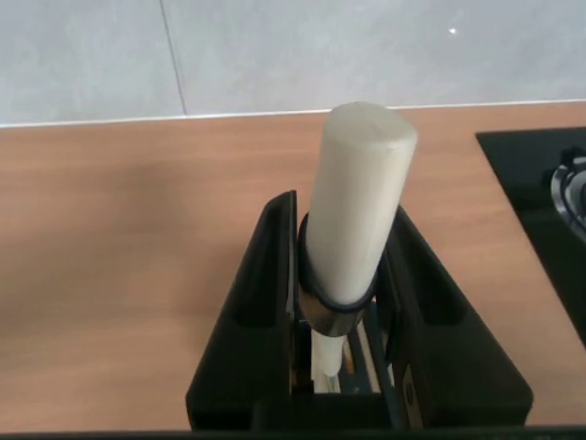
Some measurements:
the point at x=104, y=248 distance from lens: 54 centimetres
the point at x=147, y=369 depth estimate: 46 centimetres
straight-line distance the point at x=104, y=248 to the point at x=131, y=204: 8 centimetres
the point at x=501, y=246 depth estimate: 52 centimetres
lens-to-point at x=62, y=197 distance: 58 centimetres
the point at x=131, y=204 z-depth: 58 centimetres
